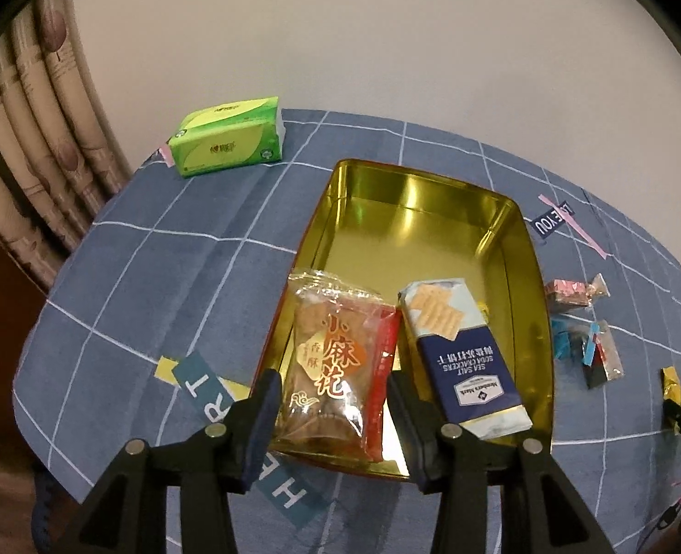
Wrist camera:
[request] How far are the blue sea salt cracker pack seen at (465,351) and the gold tin seen at (529,278) from each other? Use centimeters. Roughly is fine. Number only.
[reply] 10
[request] Need depth of the gold tin seen at (529,278) from the camera. Use centimeters. Roughly is fine. Number only.
[reply] 19
[request] Of the two, the green tissue pack seen at (228,137) and the blue sea salt cracker pack seen at (465,351), which one is farther back?
[reply] green tissue pack
[request] Less than 10 centimeters between the lens and the spot at (216,152)? Reply YES or NO.
[reply] NO
[request] distance from camera to the spot at (526,394)? Use centimeters. Roughly is fine. Number only.
[reply] 15
[request] Depth-wise, which is further back, the spot at (353,199) or the spot at (301,458)?
[reply] spot at (353,199)
[request] Compute the depth of the spot at (392,270) in camera coordinates. Use centimeters. Roughly is fine. Number only.
[reply] 23
